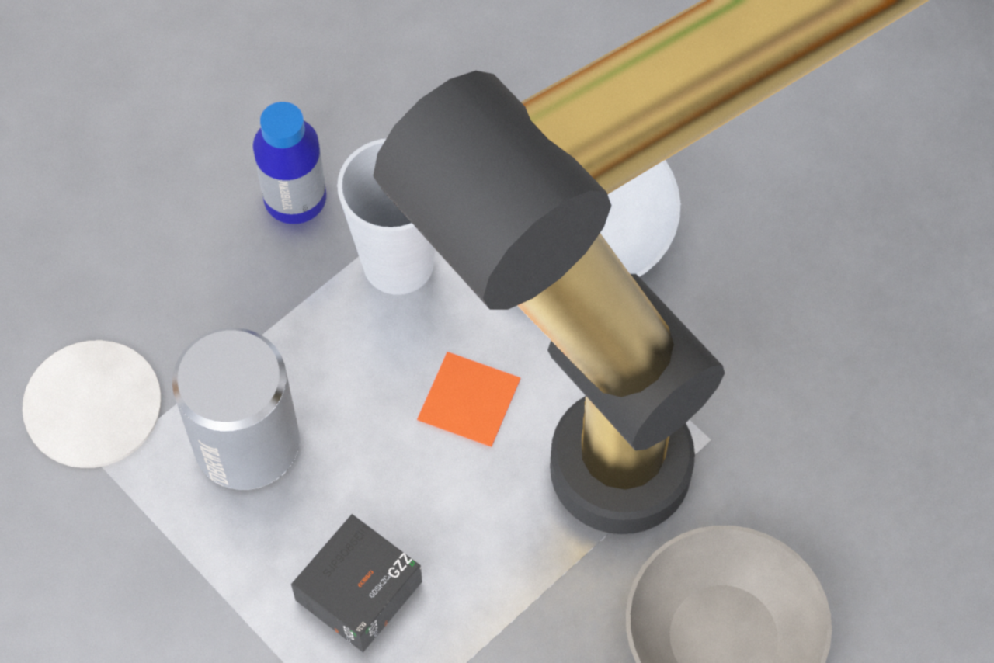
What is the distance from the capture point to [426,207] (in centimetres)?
91.1

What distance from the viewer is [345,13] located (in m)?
1.587

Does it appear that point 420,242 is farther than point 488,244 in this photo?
Yes

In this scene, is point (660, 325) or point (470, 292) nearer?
point (660, 325)

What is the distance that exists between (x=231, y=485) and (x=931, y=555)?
1.572ft

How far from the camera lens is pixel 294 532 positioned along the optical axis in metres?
1.397

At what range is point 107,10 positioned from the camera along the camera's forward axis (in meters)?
1.588

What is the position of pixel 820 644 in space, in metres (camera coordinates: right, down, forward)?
(0.210, 0.204, 1.333)

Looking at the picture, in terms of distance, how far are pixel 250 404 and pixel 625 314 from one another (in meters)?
0.322

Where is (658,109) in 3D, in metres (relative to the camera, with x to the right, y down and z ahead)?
(0.074, -0.102, 0.946)

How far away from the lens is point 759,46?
3.202ft

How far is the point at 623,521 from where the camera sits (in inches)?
53.96

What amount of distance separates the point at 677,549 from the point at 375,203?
327 mm

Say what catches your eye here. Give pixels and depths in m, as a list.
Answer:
- coaster (92, 404): 1.435 m
- can (237, 407): 1.318 m

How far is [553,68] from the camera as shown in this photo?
1565 millimetres

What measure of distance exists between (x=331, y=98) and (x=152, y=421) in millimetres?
293

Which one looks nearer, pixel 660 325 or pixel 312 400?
pixel 660 325

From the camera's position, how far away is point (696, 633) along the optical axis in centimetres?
136.3
